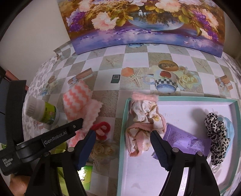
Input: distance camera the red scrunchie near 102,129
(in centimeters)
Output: 17.4 centimeters.
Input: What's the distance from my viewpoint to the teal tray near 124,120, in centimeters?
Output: 14.3 centimeters.
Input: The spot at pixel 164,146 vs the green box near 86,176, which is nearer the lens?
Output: The spot at pixel 164,146.
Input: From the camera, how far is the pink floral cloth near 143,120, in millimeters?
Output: 137 millimeters.
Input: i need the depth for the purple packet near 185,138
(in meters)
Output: 0.121 meters.
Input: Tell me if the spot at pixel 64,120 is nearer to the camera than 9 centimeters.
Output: No.
